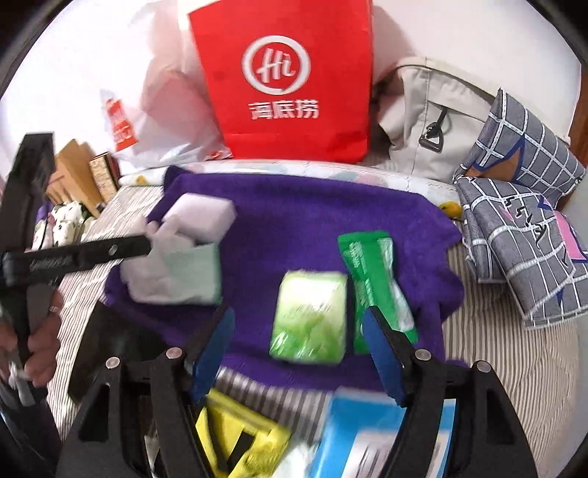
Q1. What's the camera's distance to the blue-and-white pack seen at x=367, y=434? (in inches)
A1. 3.7 inches, roughly.

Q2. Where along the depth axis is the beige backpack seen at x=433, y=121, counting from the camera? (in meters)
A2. 0.217 meters, roughly.

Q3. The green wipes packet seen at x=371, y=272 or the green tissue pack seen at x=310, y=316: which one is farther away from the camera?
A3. The green wipes packet is the farther one.

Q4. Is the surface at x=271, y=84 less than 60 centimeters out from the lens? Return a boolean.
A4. true

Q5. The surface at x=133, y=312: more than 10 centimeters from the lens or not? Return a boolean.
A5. true

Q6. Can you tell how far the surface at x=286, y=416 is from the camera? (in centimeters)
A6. I'd say 14.9 centimeters.

